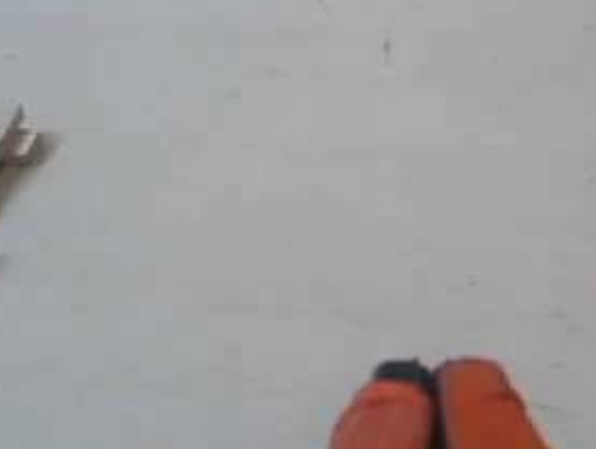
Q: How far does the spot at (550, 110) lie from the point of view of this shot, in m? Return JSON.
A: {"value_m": 0.462}
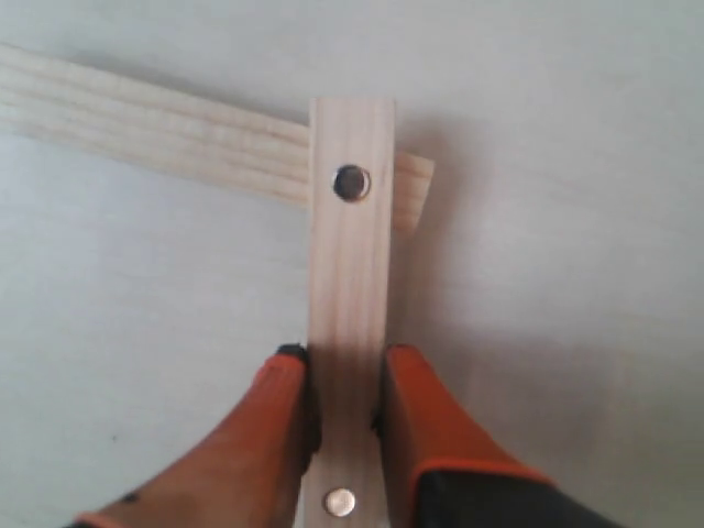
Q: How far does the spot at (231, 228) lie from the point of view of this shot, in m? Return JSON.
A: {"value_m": 0.137}
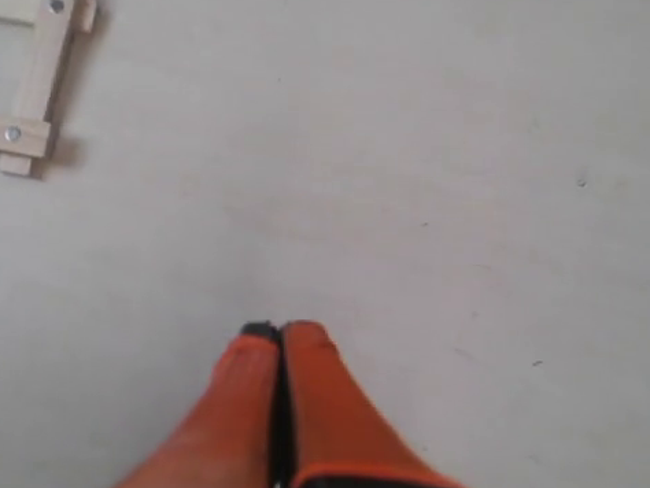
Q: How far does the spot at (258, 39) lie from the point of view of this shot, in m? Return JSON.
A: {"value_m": 0.359}
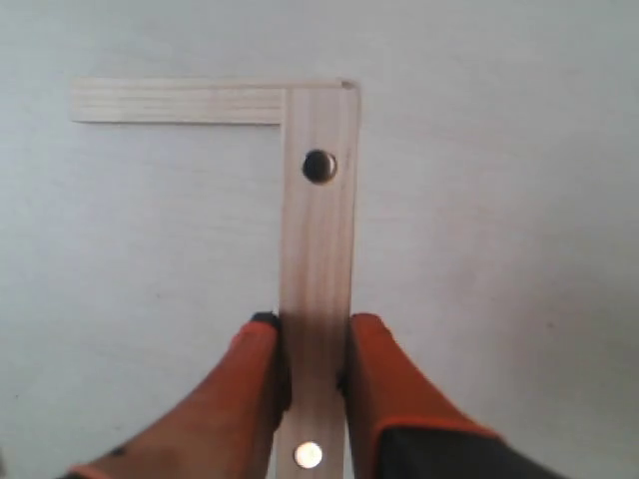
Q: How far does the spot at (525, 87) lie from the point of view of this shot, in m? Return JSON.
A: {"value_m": 0.191}
